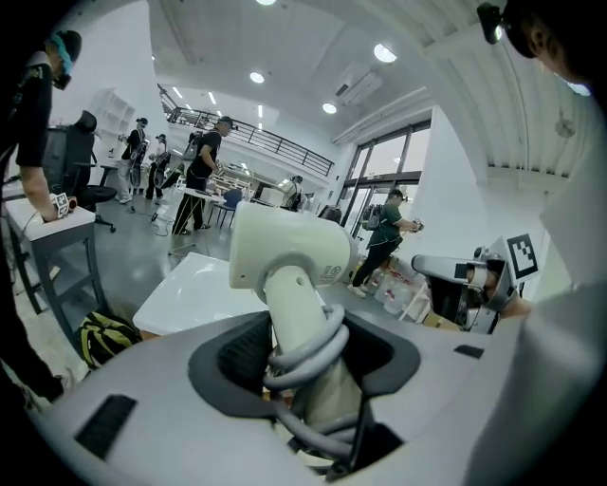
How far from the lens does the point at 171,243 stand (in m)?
1.253

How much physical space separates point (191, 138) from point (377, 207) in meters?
2.649

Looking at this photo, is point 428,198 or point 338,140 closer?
point 428,198

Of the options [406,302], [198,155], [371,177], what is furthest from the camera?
[371,177]

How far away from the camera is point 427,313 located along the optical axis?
1.609 m

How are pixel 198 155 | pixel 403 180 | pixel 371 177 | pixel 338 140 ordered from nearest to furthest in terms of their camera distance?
pixel 198 155, pixel 403 180, pixel 371 177, pixel 338 140

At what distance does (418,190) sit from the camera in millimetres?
2290

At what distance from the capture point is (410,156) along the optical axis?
2901mm

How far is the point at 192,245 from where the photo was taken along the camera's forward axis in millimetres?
1448

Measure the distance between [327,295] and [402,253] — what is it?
1773mm

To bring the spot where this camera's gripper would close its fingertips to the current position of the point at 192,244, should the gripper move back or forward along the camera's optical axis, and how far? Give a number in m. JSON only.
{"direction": "forward", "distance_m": 1.342}

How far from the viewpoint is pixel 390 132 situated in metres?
3.556

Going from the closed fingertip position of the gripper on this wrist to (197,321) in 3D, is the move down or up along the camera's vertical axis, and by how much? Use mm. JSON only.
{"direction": "down", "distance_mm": 143}

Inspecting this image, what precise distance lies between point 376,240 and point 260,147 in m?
5.664

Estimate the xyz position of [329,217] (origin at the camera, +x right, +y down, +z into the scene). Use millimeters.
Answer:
(867, -839, 4804)

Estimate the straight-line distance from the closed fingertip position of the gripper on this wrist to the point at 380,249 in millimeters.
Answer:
1970

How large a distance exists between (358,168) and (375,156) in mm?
847

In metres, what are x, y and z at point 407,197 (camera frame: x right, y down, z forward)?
(2.380, -1.027, 2.806)

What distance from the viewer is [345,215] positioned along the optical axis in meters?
4.783

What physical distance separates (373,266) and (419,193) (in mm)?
1872

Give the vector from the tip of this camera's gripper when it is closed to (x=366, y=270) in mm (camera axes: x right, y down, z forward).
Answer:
(882, 344, 1818)

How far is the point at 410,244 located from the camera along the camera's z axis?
2.285 meters

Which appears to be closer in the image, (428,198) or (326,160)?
(428,198)

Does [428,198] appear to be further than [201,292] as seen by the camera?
Yes

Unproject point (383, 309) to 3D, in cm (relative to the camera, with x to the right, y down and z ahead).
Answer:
(112.6, 96.2, 176.6)

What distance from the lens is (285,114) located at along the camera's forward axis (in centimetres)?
510.9

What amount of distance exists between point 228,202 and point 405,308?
358.4 cm
